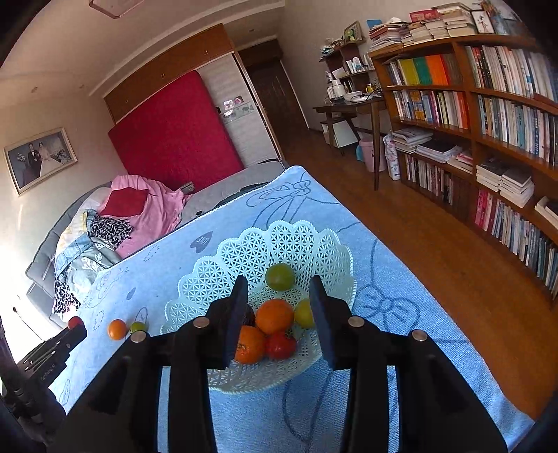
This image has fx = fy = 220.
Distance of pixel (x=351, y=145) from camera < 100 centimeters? no
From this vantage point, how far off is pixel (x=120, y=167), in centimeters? 271 centimeters
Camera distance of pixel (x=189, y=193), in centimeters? 291 centimeters
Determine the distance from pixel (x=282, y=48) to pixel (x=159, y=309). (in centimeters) 537 centimeters
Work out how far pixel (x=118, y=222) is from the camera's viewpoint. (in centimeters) 131 centimeters
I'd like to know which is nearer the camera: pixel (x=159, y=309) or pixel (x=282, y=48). pixel (x=159, y=309)
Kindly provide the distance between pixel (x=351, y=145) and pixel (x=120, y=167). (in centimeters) 356 centimeters
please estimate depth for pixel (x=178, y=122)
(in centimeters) 261 centimeters
